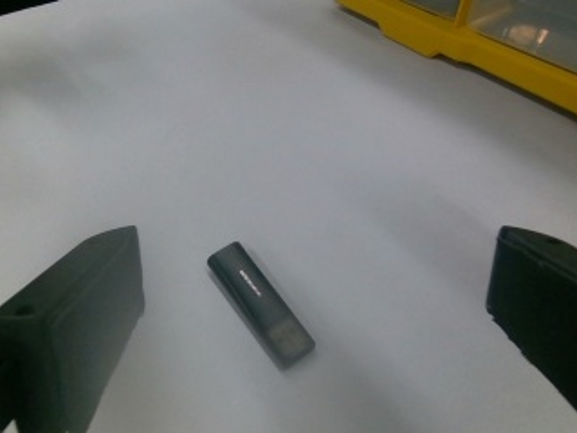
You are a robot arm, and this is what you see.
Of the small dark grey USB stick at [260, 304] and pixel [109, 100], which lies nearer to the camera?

The small dark grey USB stick at [260, 304]

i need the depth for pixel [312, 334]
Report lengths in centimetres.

16.6 centimetres

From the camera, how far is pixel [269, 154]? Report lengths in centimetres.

23.9 centimetres

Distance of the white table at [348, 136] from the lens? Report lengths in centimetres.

24.7 centimetres

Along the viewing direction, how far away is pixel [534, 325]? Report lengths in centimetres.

8.1 centimetres

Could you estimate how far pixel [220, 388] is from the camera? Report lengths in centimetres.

15.4 centimetres

